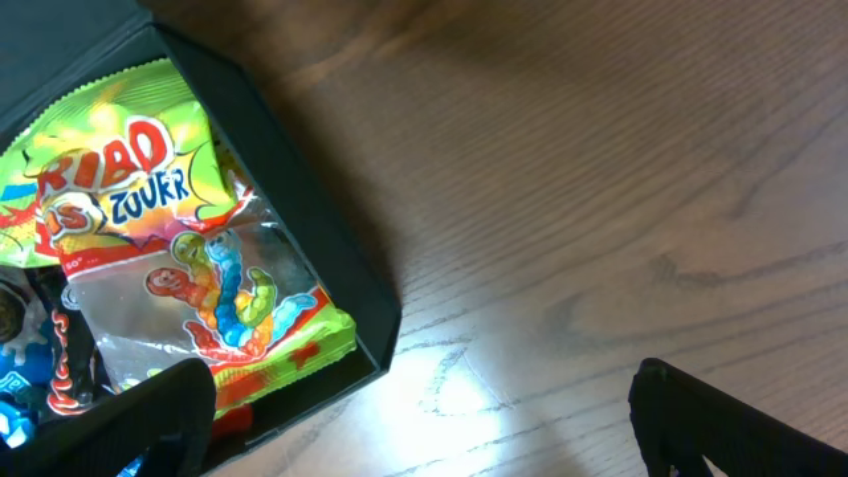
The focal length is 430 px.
Query: What do the fingertips have to move, sideways, up/down and forward/back, to reach the box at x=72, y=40?
Result: Left by 14.8 cm, up by 7.2 cm, forward by 12.5 cm
